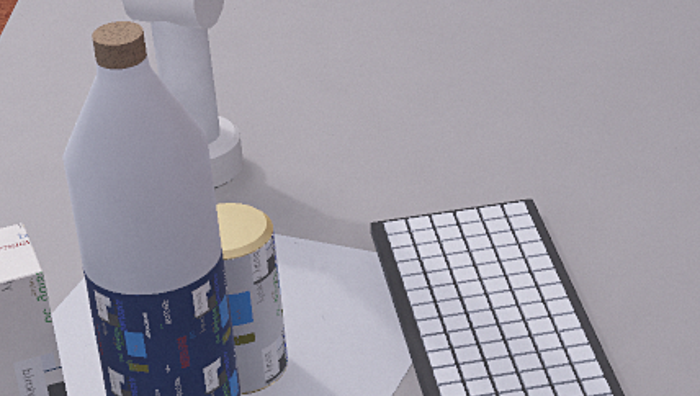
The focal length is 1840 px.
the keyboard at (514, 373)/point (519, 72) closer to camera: the keyboard at (514, 373)
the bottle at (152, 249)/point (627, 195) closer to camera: the bottle at (152, 249)
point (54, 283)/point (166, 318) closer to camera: point (166, 318)
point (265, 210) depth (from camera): 1.48 meters
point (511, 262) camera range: 1.37 meters
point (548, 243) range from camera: 1.39 meters
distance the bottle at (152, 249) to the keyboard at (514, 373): 0.29 meters
